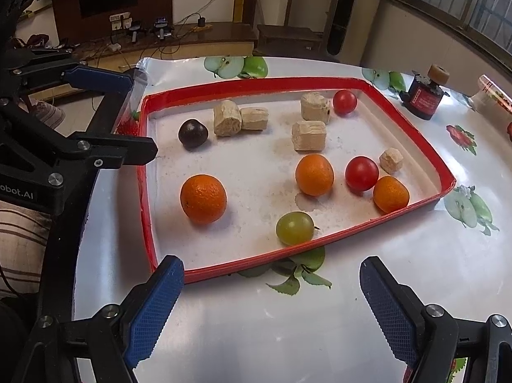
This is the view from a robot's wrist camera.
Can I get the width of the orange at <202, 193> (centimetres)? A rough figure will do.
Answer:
3
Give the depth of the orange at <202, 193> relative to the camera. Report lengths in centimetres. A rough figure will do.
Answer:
17
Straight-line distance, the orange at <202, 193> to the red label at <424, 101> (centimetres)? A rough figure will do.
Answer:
36
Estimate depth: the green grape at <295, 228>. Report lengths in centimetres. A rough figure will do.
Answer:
18
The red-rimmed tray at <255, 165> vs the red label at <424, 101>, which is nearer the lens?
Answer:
red-rimmed tray
